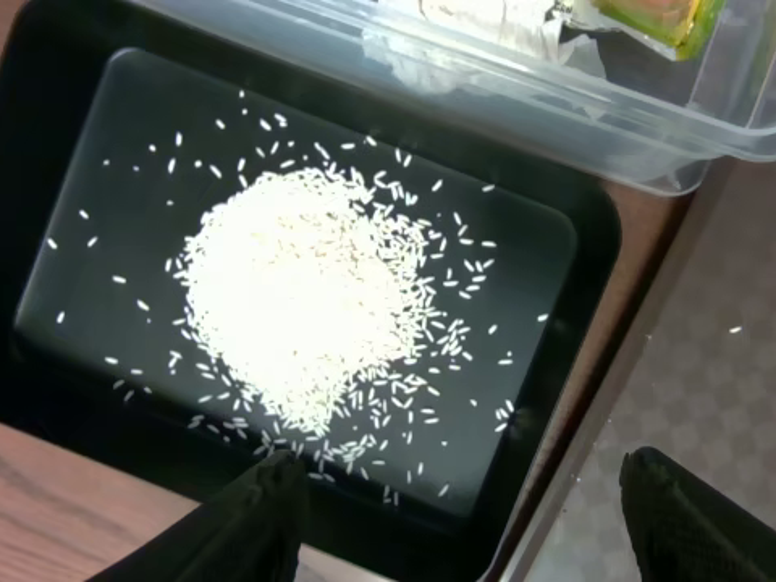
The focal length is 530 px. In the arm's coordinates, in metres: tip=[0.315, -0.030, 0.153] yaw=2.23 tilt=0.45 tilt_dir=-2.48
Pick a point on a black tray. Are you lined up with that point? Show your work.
Black tray: pixel (23, 372)
Where the gripper would land: (458, 360)
Gap right in the picture ≈ -0.219 m
Gap up in the picture ≈ -0.010 m
Picture right, in the arm's axes = (cos(yaw), sin(yaw)) = (cos(2.23), sin(2.23)) = (-0.612, 0.790)
Picture up, in the arm's axes = (-sin(yaw), cos(yaw)) = (-0.790, -0.612)
Move = gap right × picture right + gap up × picture up = -0.219 × (-0.612, 0.790) + (-0.010) × (-0.790, -0.612) = (0.142, -0.167) m
New position = tip + move = (0.315, -0.030) + (0.142, -0.167) = (0.457, -0.197) m
Distance to move = √(0.142² + (-0.167)²) = 0.219 m
Lined up (within 0.02 m)? 0.219 ≥ 0.02, so no
